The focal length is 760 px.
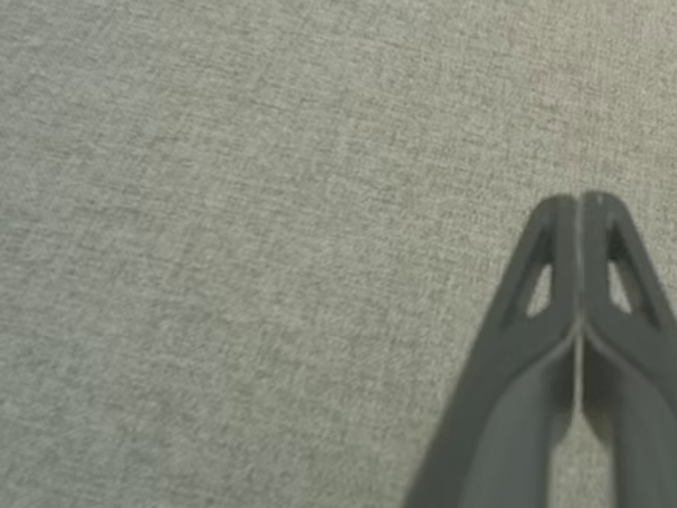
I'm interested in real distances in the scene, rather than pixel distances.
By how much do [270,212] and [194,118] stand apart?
3.1cm

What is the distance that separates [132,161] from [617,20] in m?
0.131

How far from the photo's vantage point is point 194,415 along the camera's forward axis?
14.9 cm

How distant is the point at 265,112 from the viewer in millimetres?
182

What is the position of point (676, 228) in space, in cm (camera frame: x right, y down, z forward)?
(7.7, -0.5, 16.2)

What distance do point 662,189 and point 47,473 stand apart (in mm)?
134

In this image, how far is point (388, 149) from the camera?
6.93 inches

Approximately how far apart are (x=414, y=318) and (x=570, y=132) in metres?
0.063

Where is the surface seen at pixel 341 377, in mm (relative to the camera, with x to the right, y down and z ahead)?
(1, 23, 150)

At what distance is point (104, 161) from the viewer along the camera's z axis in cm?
17.6

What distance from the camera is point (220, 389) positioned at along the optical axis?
0.496ft

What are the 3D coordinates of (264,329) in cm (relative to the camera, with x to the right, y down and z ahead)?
(-1.3, 1.4, 15.6)

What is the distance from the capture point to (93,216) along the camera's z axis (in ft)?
0.555

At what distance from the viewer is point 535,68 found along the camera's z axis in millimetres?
189

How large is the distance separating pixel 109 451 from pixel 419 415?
53mm

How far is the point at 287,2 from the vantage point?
0.202 m

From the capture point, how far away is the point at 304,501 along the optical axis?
141 mm

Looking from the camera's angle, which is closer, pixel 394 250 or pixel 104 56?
pixel 394 250
